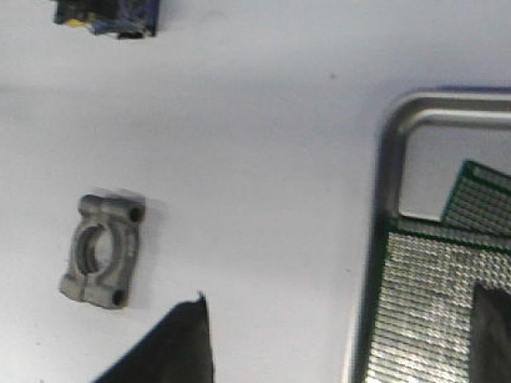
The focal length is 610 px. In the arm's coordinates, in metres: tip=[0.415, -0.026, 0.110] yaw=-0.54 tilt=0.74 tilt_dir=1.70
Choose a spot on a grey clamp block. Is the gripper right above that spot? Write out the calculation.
Grey clamp block: pixel (95, 281)
Spot straight below the gripper: (499, 320)
Gap right in the picture ≈ -0.192 m
Gap up in the picture ≈ 0.019 m
Picture right, in the arm's axes = (cos(yaw), sin(yaw)) = (cos(-0.54), sin(-0.54)) = (0.858, -0.514)
Picture up, in the arm's axes = (-sin(yaw), cos(yaw)) = (0.514, 0.858)
Move = gap right × picture right + gap up × picture up = -0.192 × (0.858, -0.514) + 0.019 × (0.514, 0.858) = (-0.155, 0.115) m
Target = tip + move = (0.415, -0.026) + (-0.155, 0.115) = (0.260, 0.089) m
Distance to move = √((-0.155)² + 0.115²) = 0.193 m
Lined up (within 0.02 m)? 0.193 ≥ 0.02, so no
